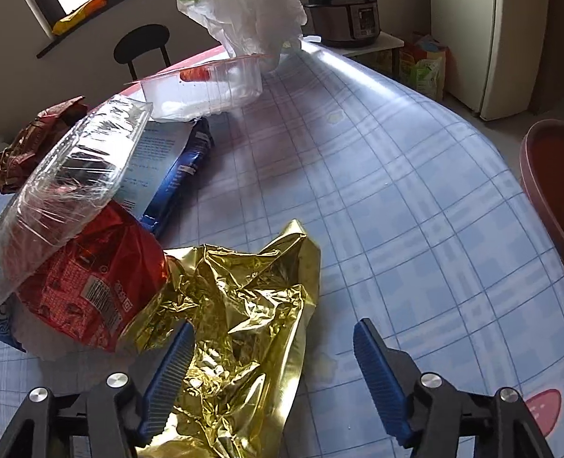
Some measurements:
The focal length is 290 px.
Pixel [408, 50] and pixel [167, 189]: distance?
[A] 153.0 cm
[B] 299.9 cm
A
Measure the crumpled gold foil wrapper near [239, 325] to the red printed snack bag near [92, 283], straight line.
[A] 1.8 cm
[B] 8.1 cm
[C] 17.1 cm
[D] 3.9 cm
B
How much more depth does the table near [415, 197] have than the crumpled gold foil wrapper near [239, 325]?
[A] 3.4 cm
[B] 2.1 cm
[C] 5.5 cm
B
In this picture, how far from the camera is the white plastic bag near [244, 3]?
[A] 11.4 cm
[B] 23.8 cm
B
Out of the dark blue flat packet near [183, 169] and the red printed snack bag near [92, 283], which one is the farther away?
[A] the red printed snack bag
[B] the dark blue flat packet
B
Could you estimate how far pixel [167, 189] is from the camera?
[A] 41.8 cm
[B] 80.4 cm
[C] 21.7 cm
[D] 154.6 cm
C
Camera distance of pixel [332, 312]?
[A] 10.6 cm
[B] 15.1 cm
B
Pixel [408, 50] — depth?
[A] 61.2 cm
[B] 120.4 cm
B
